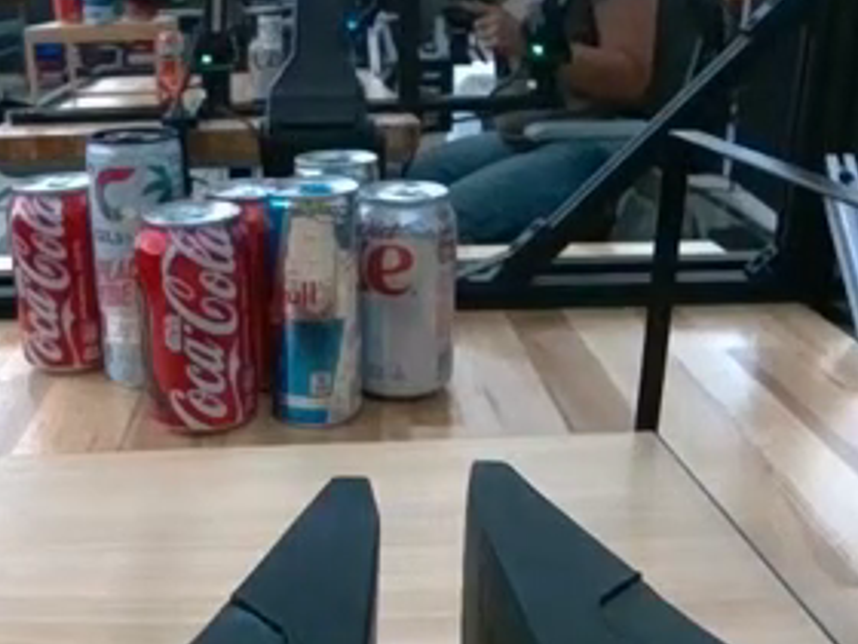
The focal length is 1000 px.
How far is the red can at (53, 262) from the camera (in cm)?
65.3
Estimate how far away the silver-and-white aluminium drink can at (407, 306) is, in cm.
59.5
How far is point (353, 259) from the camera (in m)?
0.559
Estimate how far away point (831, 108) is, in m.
0.706
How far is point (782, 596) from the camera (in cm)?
33.5
